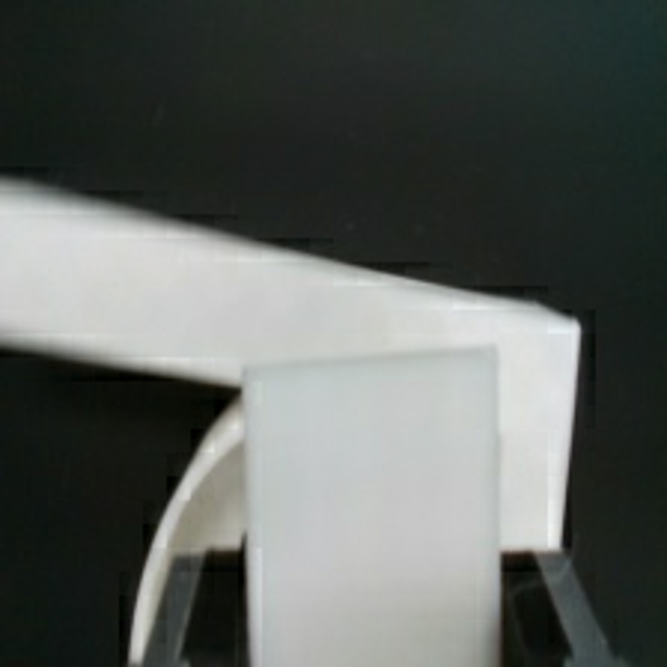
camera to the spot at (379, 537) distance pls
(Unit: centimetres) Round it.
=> 7 cm
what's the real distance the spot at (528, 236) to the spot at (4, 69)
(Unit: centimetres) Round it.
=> 17 cm
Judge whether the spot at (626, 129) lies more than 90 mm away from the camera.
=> Yep
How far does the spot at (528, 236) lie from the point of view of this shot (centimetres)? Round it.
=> 16 cm
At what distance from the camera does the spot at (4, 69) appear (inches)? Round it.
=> 6 in
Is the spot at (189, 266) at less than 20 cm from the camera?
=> Yep
